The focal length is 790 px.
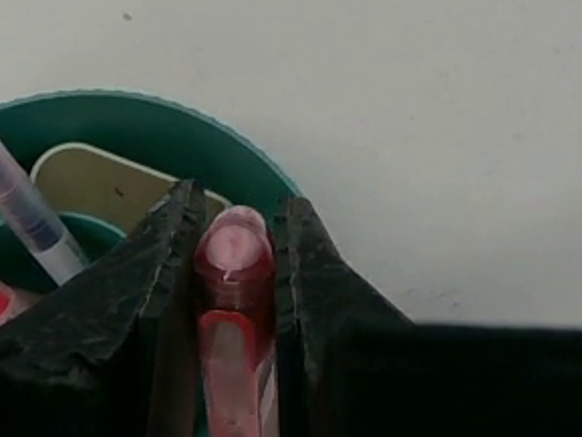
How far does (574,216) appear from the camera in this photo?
0.317 metres

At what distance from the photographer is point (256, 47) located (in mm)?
335

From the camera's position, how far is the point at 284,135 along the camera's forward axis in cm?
32.4

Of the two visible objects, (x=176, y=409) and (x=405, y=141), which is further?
(x=405, y=141)

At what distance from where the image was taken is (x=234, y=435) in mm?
156

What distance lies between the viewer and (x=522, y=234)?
31.4 cm

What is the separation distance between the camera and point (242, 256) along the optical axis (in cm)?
12.3

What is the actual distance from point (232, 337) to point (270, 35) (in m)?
0.228

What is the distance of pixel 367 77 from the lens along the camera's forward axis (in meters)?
0.332

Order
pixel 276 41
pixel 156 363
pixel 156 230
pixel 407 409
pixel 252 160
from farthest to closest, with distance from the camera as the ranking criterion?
pixel 276 41 > pixel 252 160 > pixel 156 230 > pixel 156 363 > pixel 407 409

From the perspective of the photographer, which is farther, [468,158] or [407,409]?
[468,158]

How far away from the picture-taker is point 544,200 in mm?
318

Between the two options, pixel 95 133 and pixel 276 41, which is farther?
pixel 276 41

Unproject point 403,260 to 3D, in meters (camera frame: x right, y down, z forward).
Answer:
(0.043, 0.016, 0.310)

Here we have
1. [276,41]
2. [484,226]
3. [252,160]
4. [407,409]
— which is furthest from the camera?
[276,41]

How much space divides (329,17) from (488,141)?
3.41 inches

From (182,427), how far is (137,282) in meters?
0.027

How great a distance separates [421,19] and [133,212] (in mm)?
166

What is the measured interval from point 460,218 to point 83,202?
0.487ft

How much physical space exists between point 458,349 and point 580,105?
0.321 m

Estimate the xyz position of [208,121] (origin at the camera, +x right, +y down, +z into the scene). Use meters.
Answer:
(-0.023, -0.027, 0.222)

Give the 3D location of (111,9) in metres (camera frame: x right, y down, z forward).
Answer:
(-0.079, -0.092, 0.339)

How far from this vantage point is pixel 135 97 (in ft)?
0.732
